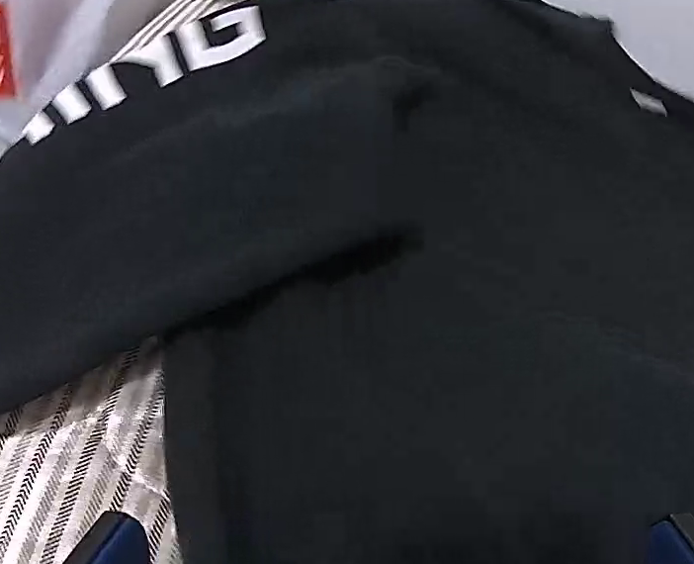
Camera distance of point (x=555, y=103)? 45.0 cm or so.
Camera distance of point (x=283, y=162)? 28.4 cm or so.
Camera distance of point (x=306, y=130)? 30.4 cm or so.
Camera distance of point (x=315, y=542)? 18.0 cm or so.
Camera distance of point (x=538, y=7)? 46.1 cm or so.
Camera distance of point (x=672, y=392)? 27.7 cm or so.
